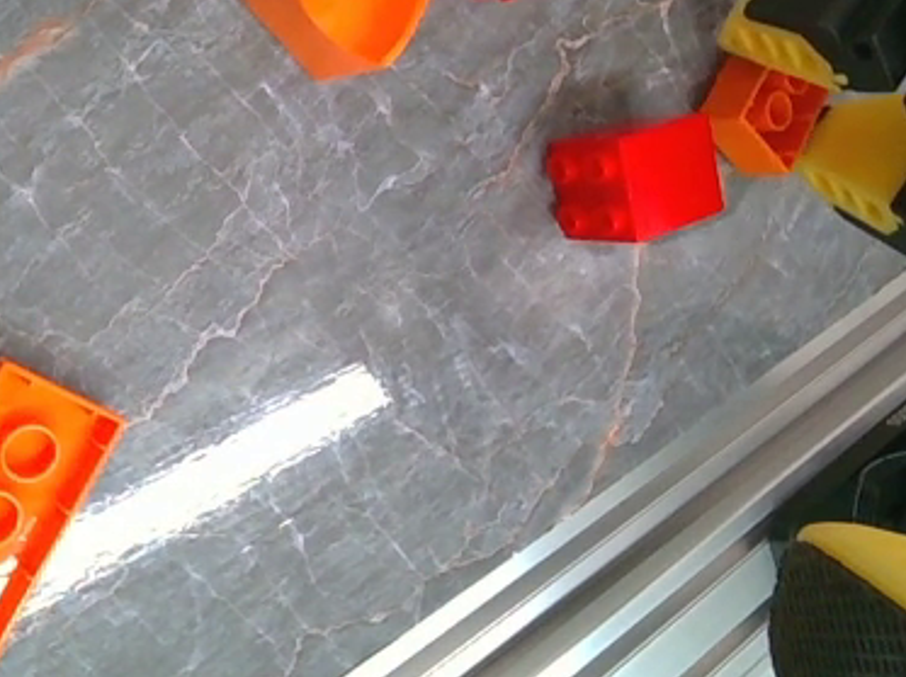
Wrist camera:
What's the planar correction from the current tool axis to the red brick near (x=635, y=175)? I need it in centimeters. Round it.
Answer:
8 centimeters right, then 4 centimeters down.
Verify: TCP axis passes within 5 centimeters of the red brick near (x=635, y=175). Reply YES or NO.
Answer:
NO.
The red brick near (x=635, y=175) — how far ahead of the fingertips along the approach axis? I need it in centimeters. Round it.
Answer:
18 centimeters.
